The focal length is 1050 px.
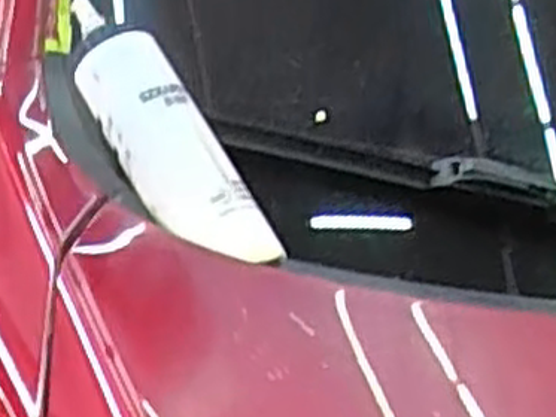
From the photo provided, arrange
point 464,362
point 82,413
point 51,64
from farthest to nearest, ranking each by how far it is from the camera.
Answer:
point 51,64, point 82,413, point 464,362

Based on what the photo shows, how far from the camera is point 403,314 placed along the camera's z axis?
545 millimetres

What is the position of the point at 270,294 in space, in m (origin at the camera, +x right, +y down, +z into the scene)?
(-0.004, 0.043, 0.542)

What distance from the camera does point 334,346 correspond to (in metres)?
0.520

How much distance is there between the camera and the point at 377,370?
510 mm

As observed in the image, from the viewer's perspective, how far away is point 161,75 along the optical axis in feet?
1.986

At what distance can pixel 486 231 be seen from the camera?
66.3 cm

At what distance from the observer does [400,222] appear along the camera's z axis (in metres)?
0.662

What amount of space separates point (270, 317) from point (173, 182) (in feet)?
0.372

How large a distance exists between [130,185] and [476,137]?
0.232 meters

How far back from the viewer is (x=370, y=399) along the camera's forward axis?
49.3cm

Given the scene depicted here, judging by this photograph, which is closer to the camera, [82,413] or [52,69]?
[82,413]

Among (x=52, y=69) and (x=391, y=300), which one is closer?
(x=391, y=300)

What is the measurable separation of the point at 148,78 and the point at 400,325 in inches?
7.95

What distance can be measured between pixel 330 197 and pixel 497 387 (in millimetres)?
195

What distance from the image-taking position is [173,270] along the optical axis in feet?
1.785

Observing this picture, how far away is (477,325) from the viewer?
21.39 inches

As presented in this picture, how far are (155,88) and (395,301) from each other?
180 millimetres

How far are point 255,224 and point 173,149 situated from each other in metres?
0.066

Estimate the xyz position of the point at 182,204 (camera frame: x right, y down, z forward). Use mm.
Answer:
(-54, -2, 591)

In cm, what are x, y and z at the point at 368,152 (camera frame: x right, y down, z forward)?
(5.7, -3.6, 67.5)

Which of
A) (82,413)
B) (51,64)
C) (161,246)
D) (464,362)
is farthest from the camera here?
(51,64)
